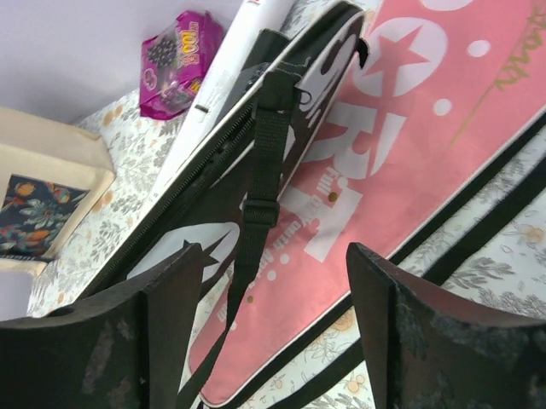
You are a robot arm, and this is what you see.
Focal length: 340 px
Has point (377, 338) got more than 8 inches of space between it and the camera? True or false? false
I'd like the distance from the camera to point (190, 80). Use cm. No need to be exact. 51 centimeters
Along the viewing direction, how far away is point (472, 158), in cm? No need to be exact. 30 centimeters
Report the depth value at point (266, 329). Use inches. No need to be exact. 15 inches
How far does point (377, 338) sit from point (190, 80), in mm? 499 millimeters
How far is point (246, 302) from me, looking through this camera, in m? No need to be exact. 0.38 meters
